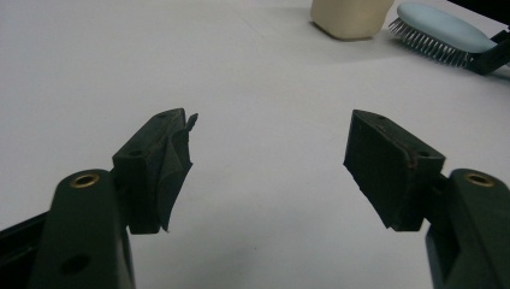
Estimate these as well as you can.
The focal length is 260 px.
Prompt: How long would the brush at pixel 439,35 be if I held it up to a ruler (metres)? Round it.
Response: 0.11 metres.

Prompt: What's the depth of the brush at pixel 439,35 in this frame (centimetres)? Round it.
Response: 31 centimetres.

